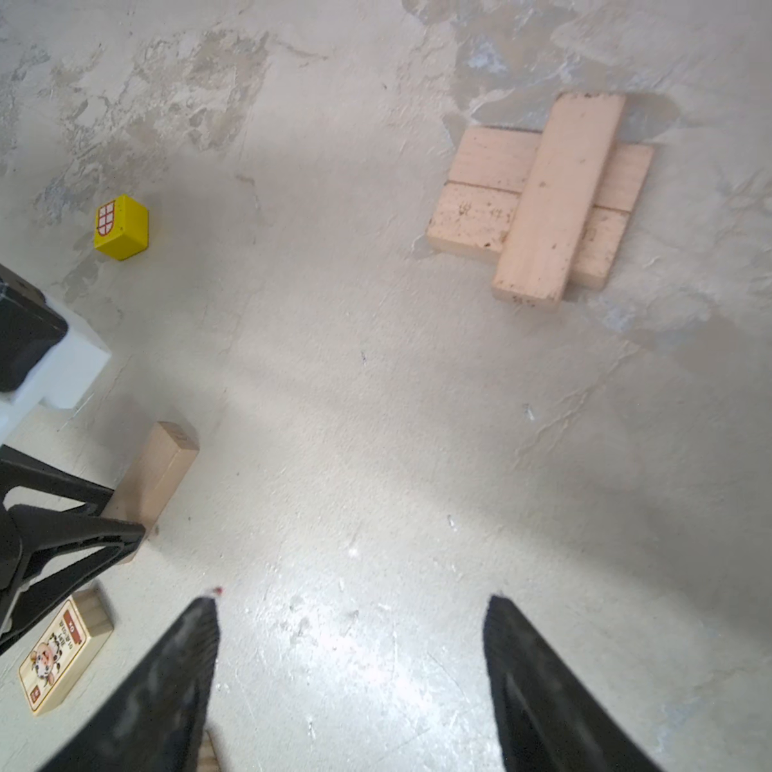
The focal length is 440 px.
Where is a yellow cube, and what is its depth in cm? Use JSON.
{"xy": [120, 237], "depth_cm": 27.9}
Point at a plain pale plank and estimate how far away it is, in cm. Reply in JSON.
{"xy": [583, 121], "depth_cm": 16.1}
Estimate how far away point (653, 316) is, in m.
0.166
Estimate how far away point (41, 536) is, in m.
0.174
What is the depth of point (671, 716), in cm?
14.4
